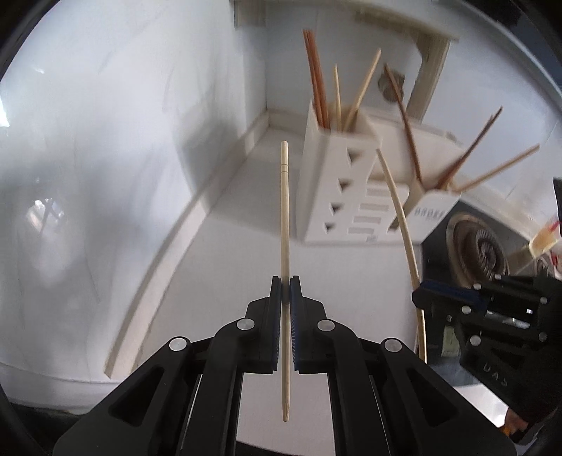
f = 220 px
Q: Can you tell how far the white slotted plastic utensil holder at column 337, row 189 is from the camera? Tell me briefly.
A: Maybe 210 mm.
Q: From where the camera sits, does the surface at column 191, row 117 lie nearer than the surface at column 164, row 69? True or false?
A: false
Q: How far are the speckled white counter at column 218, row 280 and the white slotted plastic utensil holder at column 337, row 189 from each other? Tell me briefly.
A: Roughly 181 mm in a straight line.
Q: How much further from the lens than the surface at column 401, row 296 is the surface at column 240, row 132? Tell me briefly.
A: 101 mm behind.
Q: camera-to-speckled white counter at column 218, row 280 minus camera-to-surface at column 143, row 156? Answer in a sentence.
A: The speckled white counter at column 218, row 280 is farther by 94 mm.
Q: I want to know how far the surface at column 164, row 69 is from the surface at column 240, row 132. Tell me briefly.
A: Roughly 225 mm.
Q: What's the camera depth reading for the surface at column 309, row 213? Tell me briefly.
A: Close to 243 mm.
